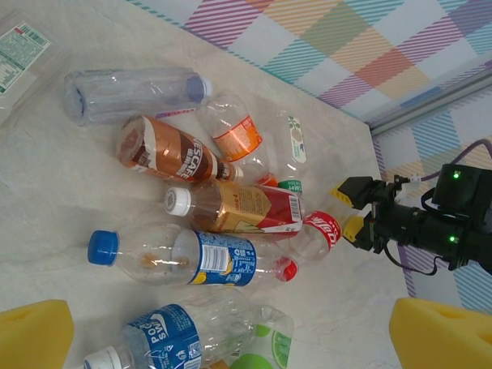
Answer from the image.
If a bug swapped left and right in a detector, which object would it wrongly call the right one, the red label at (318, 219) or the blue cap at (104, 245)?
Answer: The blue cap.
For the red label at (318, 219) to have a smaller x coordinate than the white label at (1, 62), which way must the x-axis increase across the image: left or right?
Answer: Left.
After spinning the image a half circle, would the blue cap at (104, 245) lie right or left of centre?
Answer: Right.
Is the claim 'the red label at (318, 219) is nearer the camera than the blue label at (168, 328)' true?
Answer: No.
